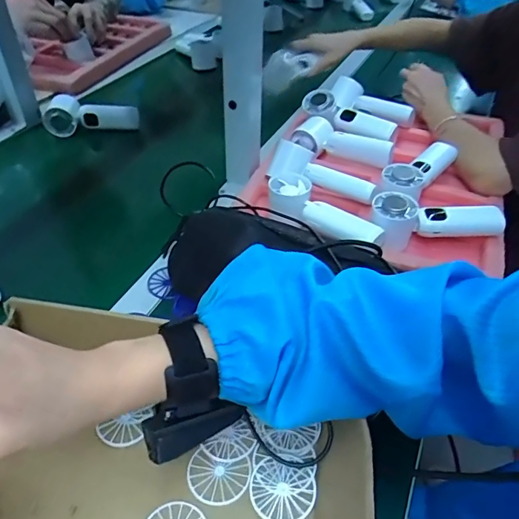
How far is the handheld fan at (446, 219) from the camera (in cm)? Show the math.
Edge pixels: (370, 215), (503, 234)
Real size ~ 16.4 cm
Apparent size = sqrt((503 - 370)**2 + (234 - 215)**2) = 134 px
Focal length ~ 460 px
Distance = focal length * real size / apparent size = 460 * 16.4 / 134 = 56.3 cm
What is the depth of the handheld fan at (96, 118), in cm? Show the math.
Edge pixels: (41, 116), (139, 116)
Real size ~ 17.0 cm
Apparent size = 139 - 41 = 98 px
Distance = focal length * real size / apparent size = 460 * 17.0 / 98 = 79.8 cm
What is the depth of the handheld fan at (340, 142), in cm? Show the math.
Edge pixels: (296, 128), (390, 161)
Real size ~ 15.1 cm
Apparent size = sqrt((390 - 296)**2 + (161 - 128)**2) = 100 px
Distance = focal length * real size / apparent size = 460 * 15.1 / 100 = 69.5 cm
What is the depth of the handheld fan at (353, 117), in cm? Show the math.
Edge pixels: (304, 97), (391, 139)
Real size ~ 15.7 cm
Apparent size = sqrt((391 - 304)**2 + (139 - 97)**2) = 97 px
Distance = focal length * real size / apparent size = 460 * 15.7 / 97 = 74.5 cm
